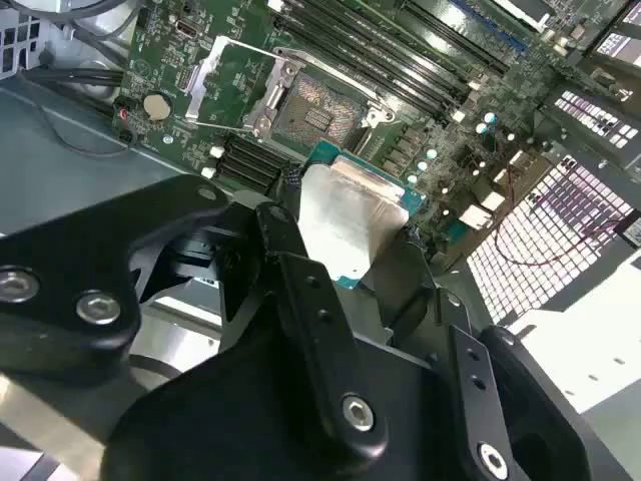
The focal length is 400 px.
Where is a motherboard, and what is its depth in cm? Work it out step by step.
Position in the image: (428, 89)
Edge pixels: (114, 124), (535, 124)
Size in pixels = 535 - 114 = 421 px
Real size ~ 33.2 cm
Distance from the camera = focal length * real size / size in pixels = 400 * 33.2 / 421 = 31.5 cm
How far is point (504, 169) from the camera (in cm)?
31.4
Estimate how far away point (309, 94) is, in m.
0.29
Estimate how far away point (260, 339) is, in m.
0.08
